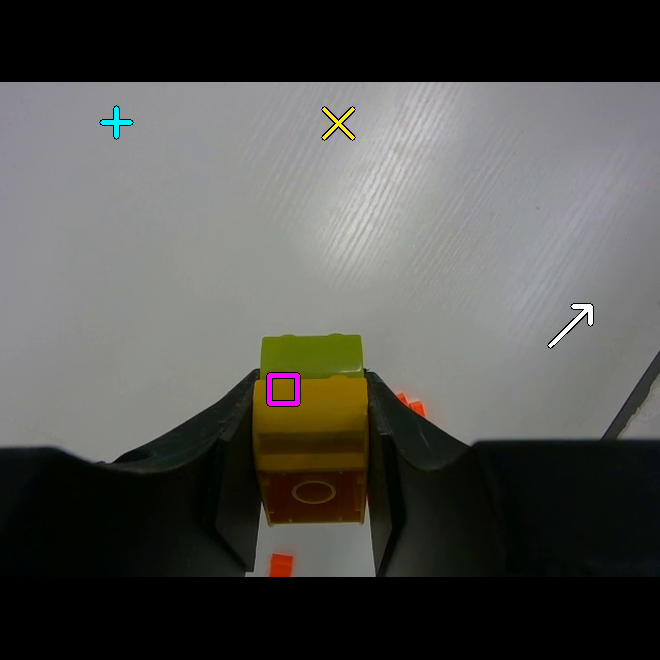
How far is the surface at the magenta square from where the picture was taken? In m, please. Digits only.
0.112

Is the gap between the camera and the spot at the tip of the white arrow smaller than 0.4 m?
Yes

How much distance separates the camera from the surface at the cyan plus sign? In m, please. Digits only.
0.277

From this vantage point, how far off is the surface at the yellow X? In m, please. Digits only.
0.272

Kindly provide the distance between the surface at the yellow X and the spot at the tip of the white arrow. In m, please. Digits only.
0.213

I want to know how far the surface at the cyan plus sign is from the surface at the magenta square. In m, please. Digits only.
0.268

